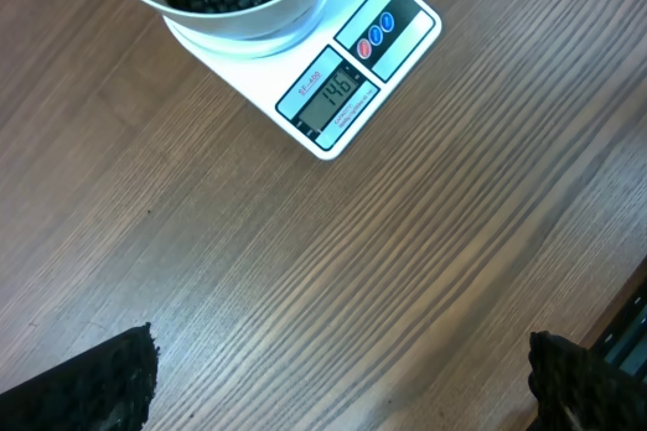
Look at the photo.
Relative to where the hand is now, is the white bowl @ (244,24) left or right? Pretty sure it's left.
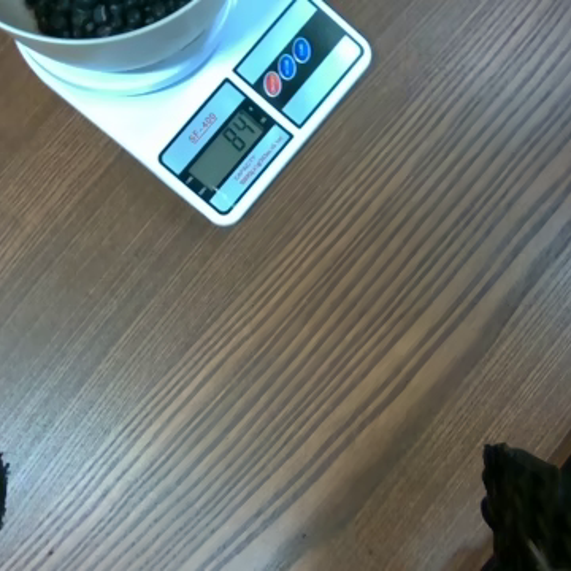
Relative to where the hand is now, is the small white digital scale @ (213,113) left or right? Pretty sure it's left.
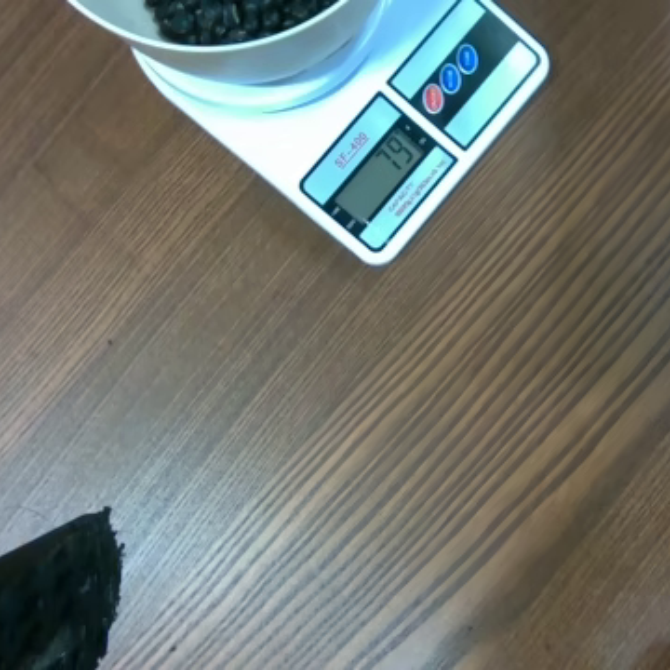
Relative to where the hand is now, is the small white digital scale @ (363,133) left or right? Pretty sure it's left.
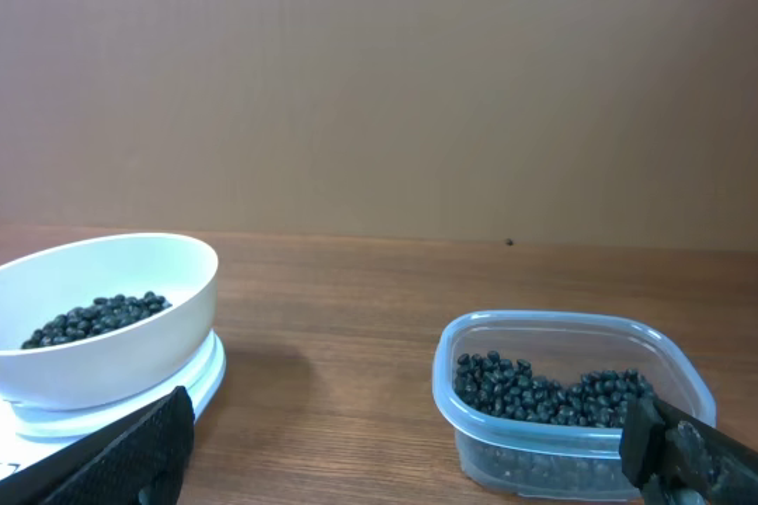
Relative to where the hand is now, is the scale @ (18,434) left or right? Pretty sure it's left.
